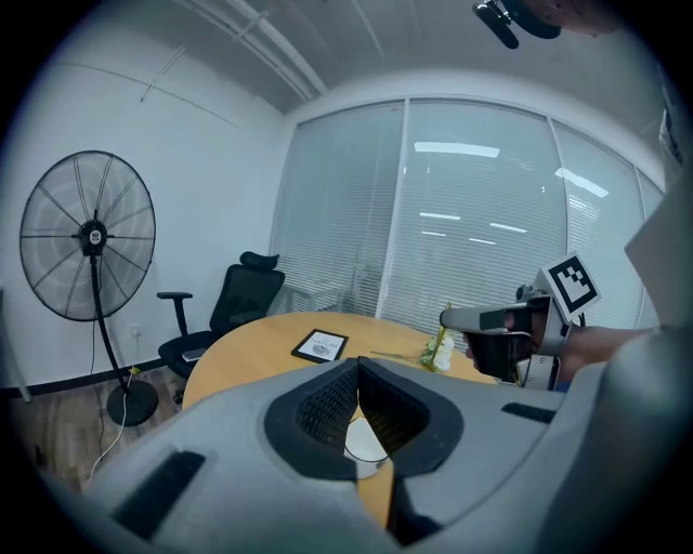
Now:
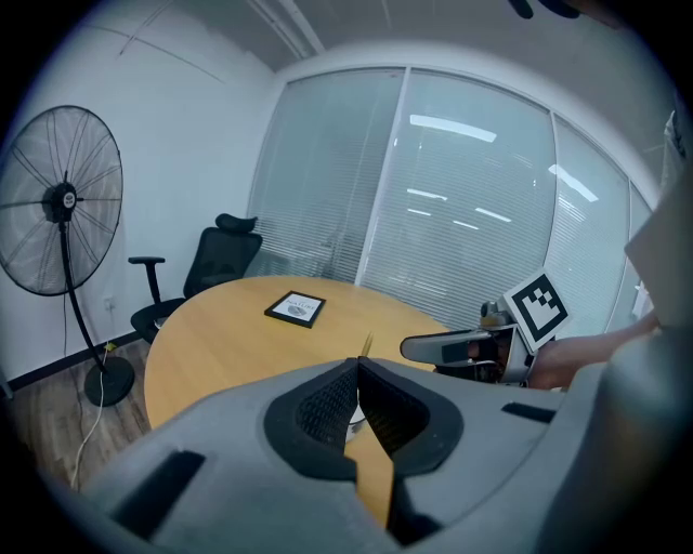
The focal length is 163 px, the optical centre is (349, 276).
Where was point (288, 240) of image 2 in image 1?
[309, 274]
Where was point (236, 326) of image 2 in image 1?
[267, 366]
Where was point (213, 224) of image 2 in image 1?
[238, 261]
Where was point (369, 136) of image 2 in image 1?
[376, 167]
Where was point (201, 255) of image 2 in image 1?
[227, 291]
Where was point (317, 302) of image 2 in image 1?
[340, 340]
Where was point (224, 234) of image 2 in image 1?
[248, 270]
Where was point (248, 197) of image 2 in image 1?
[270, 236]
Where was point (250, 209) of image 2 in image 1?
[272, 247]
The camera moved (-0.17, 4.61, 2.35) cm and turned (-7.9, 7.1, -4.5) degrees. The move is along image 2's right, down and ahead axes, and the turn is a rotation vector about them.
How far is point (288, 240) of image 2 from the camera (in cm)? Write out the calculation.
Match in image 1: (309, 274)
Lens distortion: small
Without the rotation = (309, 274) rotated by (7.9, -7.1, 4.5) degrees = (287, 247)
Shift in y = 247 − 240 = 7 px, too small to triangulate
Estimated depth ≈ 112.8 cm
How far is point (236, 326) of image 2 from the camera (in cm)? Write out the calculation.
Match in image 1: (267, 366)
Lens distortion: too large to triangulate
Estimated depth ≈ 36.6 cm
